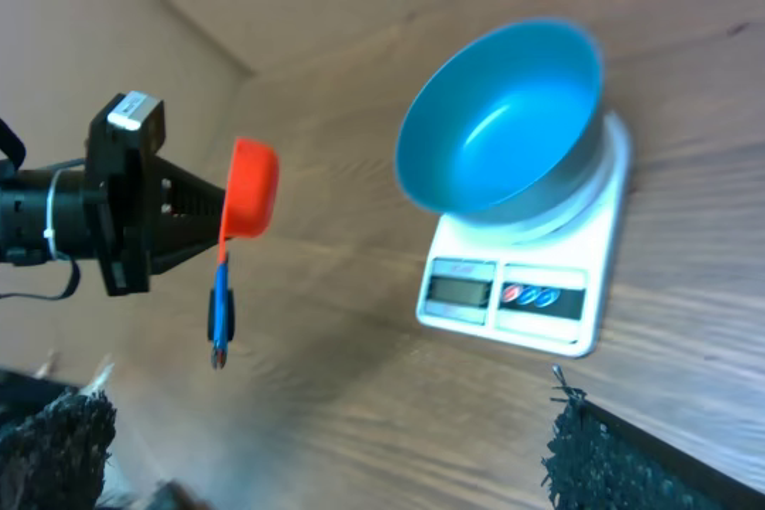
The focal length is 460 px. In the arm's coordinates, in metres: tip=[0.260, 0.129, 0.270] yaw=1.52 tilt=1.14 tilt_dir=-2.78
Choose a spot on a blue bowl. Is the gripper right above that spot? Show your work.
Blue bowl: pixel (503, 114)
Where the gripper would land: (648, 498)
Gap right in the image ≈ -0.012 m
Gap up in the image ≈ 0.308 m
Image right, in the arm's axes = (cos(yaw), sin(yaw)) = (cos(1.52), sin(1.52)) = (0.051, 0.999)
Image up, in the arm's axes = (-sin(yaw), cos(yaw)) = (-0.999, 0.051)
Move = gap right × image right + gap up × image up = -0.012 × (0.051, 0.999) + 0.308 × (-0.999, 0.051) = (-0.308, 0.004) m
Goal = tip + move = (0.260, 0.129) + (-0.308, 0.004) = (-0.048, 0.133) m
Distance to move = √((-0.308)² + 0.004²) = 0.308 m
Lined up (within 0.02 m)? 0.308 ≥ 0.02, so no
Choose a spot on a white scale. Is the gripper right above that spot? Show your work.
White scale: pixel (516, 275)
Where the gripper would land: (648, 498)
Gap right in the image ≈ -0.040 m
Gap up in the image ≈ 0.161 m
Image right, in the arm's axes = (cos(yaw), sin(yaw)) = (cos(1.52), sin(1.52)) = (0.051, 0.999)
Image up, in the arm's axes = (-sin(yaw), cos(yaw)) = (-0.999, 0.051)
Move = gap right × image right + gap up × image up = -0.040 × (0.051, 0.999) + 0.161 × (-0.999, 0.051) = (-0.163, -0.032) m
Goal = tip + move = (0.260, 0.129) + (-0.163, -0.032) = (0.097, 0.097) m
Distance to move = √((-0.163)² + (-0.032)²) = 0.166 m
Lined up (within 0.02 m)? 0.166 ≥ 0.02, so no
